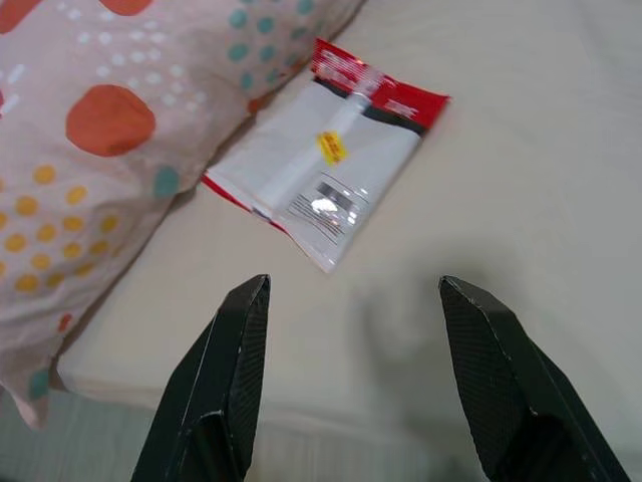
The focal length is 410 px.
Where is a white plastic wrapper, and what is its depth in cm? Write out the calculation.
Location: (313, 171)
Endpoints: (270, 220), (373, 70)
Span in pixels = sqrt((373 - 270)^2 + (220 - 70)^2) = 182 px
Physical span ≈ 15.5 cm
Depth = focal length * physical span / span in pixels = 410 * 15.5 / 182 = 34.9 cm
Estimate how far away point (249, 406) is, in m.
0.081
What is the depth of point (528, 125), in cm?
29.0
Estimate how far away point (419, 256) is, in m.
0.278
